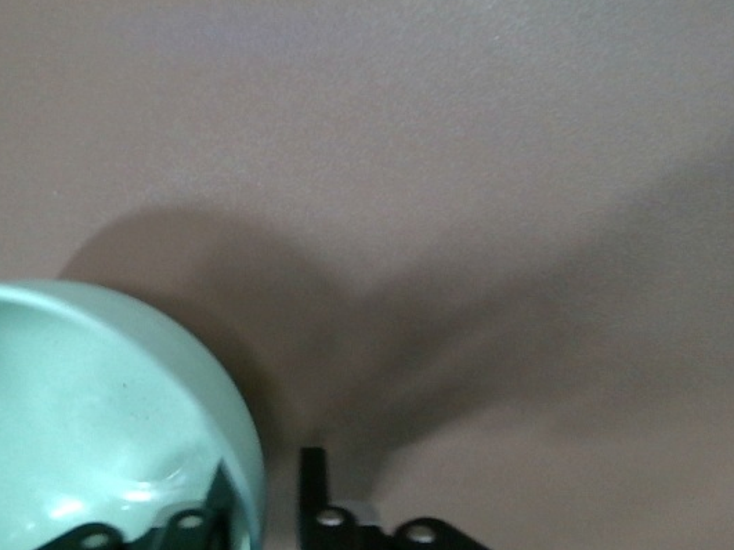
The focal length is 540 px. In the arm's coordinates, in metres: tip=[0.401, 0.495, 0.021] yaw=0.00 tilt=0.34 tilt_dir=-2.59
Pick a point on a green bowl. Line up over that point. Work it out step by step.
Green bowl: pixel (36, 409)
Spot straight below the gripper: (273, 474)
Offset right in the picture ≈ -0.086 m
Offset up in the picture ≈ 0.009 m
Picture right, in the arm's axes = (cos(yaw), sin(yaw)) = (cos(0.00), sin(0.00)) = (1.000, 0.000)
Picture up, in the arm's axes = (-sin(yaw), cos(yaw)) = (0.000, 1.000)
Move = offset right × picture right + offset up × picture up = -0.086 × (1.000, 0.000) + 0.009 × (0.000, 1.000) = (-0.086, 0.009) m
Target = tip + move = (0.401, 0.495) + (-0.086, 0.009) = (0.315, 0.504) m
Distance to move = √((-0.086)² + 0.009²) = 0.086 m
Lined up to begin with (within 0.02 m)? 0.086 ≥ 0.02, so no
